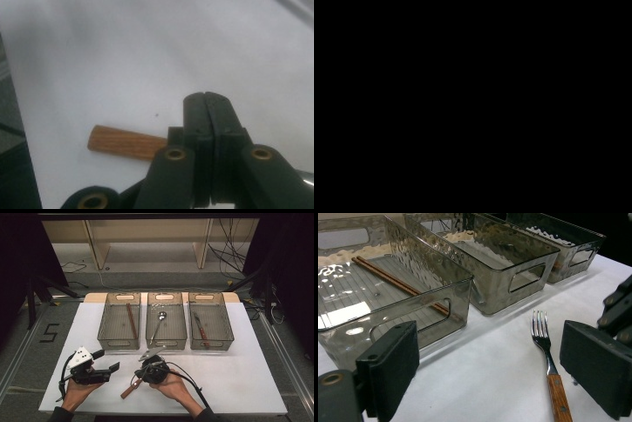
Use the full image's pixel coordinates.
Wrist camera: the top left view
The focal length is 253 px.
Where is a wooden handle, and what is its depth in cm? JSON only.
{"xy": [121, 143], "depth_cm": 15.5}
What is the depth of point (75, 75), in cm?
19.7
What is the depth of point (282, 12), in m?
0.185
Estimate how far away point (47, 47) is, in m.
0.216
